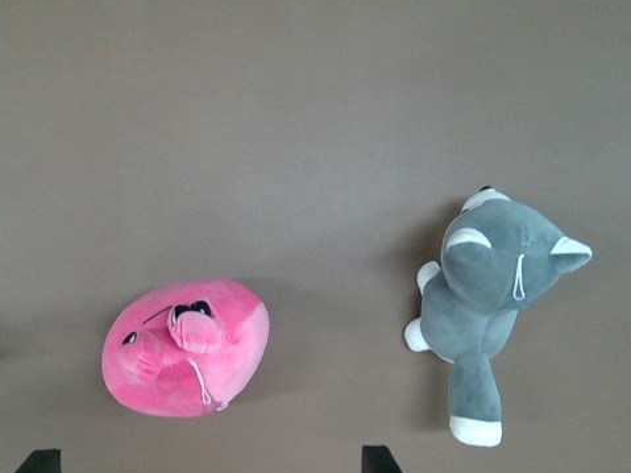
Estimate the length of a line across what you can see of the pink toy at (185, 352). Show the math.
Real size ~ 14.1 cm
Edge pixels: (185, 283), (185, 415)
Apparent size = 415 - 283 = 132 px
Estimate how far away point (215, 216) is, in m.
0.63
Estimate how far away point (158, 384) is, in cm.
50.0
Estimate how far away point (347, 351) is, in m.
0.65
